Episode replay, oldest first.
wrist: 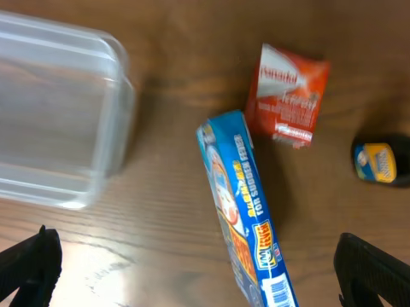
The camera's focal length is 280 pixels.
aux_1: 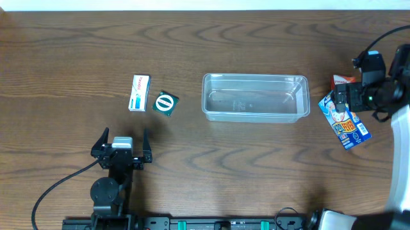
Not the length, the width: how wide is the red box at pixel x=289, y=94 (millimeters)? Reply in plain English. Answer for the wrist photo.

The true width of the red box at pixel x=289, y=94 is 70 millimetres.

